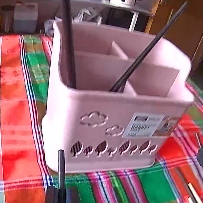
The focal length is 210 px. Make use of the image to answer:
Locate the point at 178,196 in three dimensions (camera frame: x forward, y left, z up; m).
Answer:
(0.244, -0.105, -0.118)

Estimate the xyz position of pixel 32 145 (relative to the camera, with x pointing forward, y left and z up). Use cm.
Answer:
(24.2, 8.3, -5.2)

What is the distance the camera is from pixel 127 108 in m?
0.194

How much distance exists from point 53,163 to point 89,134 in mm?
59

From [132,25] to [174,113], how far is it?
46.05 inches

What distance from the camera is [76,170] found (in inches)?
9.21

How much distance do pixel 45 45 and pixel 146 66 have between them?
1.036 ft

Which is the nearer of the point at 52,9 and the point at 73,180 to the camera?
the point at 73,180

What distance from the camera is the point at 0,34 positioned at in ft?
4.199

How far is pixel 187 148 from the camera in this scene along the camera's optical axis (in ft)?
1.058

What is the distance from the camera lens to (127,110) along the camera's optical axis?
19.6cm

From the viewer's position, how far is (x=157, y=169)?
0.270 m

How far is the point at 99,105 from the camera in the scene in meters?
0.183

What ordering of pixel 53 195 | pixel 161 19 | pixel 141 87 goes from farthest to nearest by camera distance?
pixel 161 19 > pixel 141 87 > pixel 53 195

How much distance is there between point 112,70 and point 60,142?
0.297 ft

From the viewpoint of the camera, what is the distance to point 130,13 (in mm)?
1300

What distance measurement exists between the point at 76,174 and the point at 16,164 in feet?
0.228

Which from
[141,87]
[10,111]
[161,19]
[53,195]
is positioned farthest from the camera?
[161,19]

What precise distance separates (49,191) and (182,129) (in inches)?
12.19

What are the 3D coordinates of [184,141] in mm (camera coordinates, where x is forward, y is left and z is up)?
(335, -142, -61)

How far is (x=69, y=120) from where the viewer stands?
0.188m

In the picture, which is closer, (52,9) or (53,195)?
(53,195)

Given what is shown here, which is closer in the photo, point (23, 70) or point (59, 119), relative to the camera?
point (59, 119)
